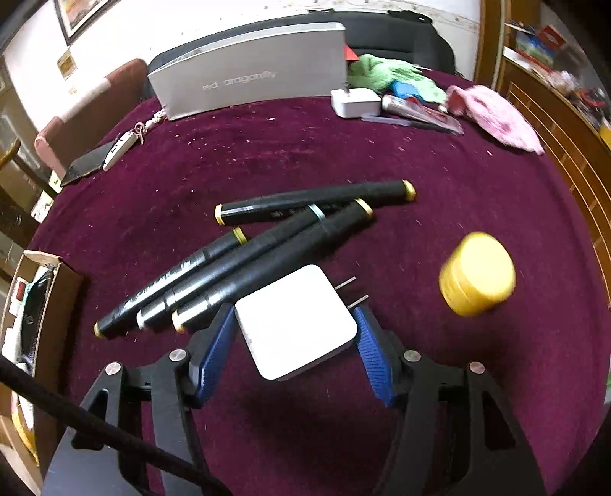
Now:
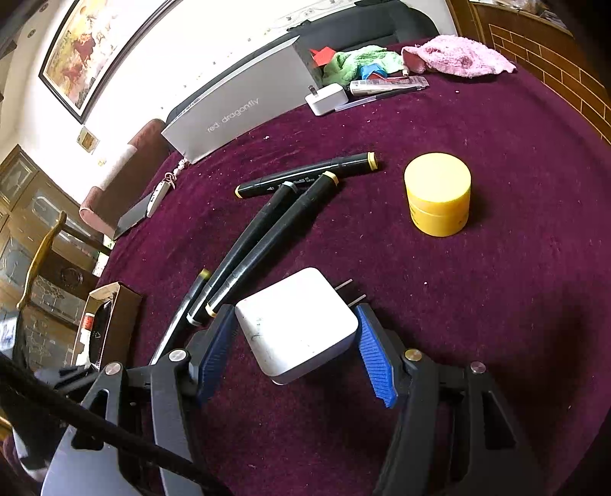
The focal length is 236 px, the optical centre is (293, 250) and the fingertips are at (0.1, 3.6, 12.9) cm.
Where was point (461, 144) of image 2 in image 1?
[488, 214]
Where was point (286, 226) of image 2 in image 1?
[302, 250]
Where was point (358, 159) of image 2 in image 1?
[393, 191]
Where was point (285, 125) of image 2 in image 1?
[296, 113]
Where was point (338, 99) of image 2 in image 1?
[370, 109]
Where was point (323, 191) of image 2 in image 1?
[354, 223]
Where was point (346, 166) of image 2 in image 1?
[381, 197]
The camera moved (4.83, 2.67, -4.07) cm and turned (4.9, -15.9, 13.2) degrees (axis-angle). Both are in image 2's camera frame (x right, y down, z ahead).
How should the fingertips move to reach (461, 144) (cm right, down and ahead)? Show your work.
Match in image 1: (488, 214)
Lens distortion: too large to triangulate
Depth ~ 13.5 cm
Right of the camera ~ 13.2 cm
Down from the camera ~ -8.3 cm
From the fingertips = (right, down, depth) - fingertips = (13.2, -8.3, 13.5) - (0.1, 3.6, 12.9) = (13.1, -11.9, 0.6) cm
Between the fingers? no
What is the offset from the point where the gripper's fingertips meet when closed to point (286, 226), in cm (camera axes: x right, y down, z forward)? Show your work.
Match in image 1: (302, 250)
Lens distortion: small
Without the rotation = (302, 250) rotated by (-4.9, 15.9, -13.2) degrees = (372, 261)
Parallax in x = 372 - 286 = 86 px
Pixels from centre = 372 - 293 = 79 px
Depth = (focal length * move right - pixels from centre * move ahead) / parallax = (236 * 4.83 - 79 * (-4.07)) / 86 = (1139.88 - (-321.53)) / 86 = 1461.41 / 86 = 17.0 cm
Right of the camera = (x - centre x) * depth / focal length = (286 - 293) * 17.0 / 236 = -0.5 cm
Down from the camera = (y - centre y) * depth / focal length = (226 - 250) * 17.0 / 236 = -1.7 cm
From the fingertips = (right, down, depth) - fingertips = (-0.5, -1.7, 17.0) - (0.1, 3.6, 12.9) = (-0.6, -5.3, 4.1) cm
Between the fingers? no
